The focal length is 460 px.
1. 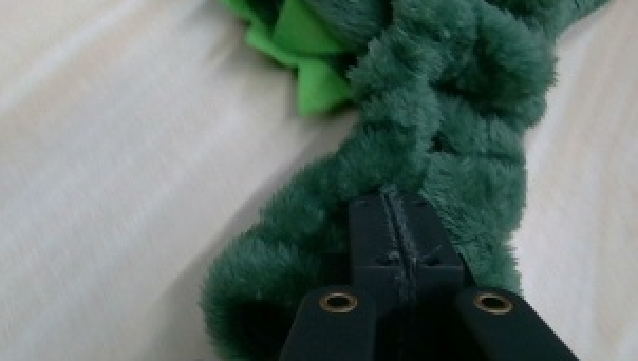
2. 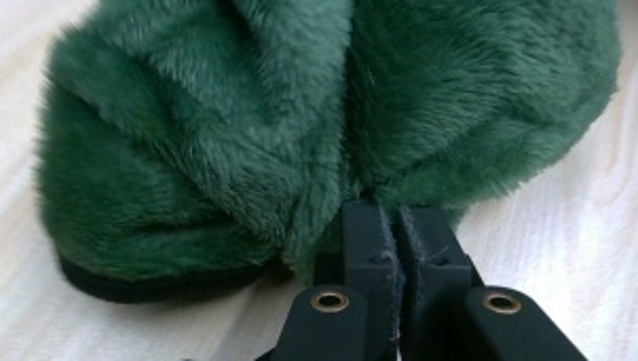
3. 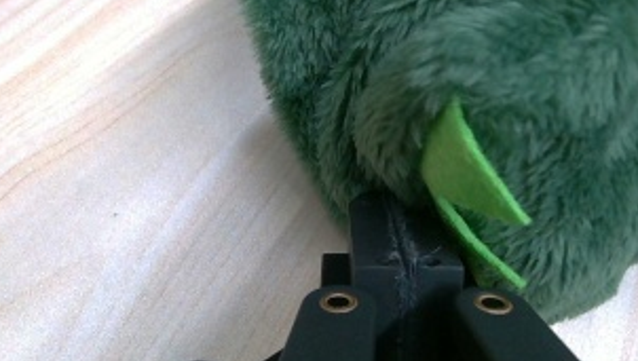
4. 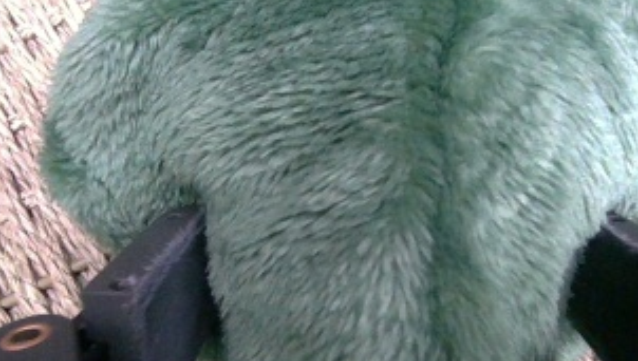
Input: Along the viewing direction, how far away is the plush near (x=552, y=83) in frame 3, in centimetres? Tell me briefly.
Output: 8cm from the camera.
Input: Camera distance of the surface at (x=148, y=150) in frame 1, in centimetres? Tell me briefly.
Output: Around 11cm.
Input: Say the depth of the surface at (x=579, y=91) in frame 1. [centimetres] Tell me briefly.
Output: Looks like 16cm.
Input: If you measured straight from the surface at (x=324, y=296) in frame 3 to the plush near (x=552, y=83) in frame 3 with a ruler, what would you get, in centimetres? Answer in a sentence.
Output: I'd say 5cm.
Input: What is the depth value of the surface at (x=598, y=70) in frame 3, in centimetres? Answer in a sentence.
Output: The depth is 8cm.
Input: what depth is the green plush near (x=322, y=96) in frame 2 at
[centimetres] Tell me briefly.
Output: Approximately 10cm.
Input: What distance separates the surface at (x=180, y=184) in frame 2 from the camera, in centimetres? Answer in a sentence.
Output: The depth is 10cm.
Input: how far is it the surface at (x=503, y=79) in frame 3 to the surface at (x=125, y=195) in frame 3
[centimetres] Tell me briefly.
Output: ~10cm
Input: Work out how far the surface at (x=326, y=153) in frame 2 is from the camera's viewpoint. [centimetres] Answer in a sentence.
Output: That's 11cm.
